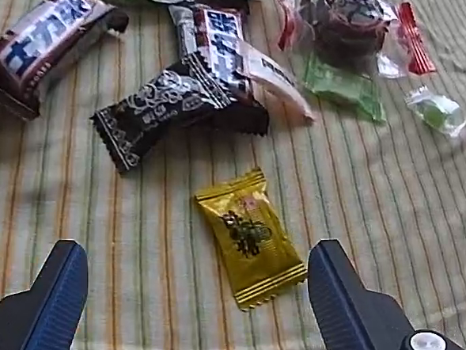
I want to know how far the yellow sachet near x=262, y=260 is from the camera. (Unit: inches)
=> 6.5
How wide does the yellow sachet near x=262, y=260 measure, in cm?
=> 2.4
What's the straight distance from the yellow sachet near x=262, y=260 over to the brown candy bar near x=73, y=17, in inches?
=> 4.8
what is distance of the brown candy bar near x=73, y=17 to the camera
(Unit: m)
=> 0.195
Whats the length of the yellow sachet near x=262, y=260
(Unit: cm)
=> 4.5
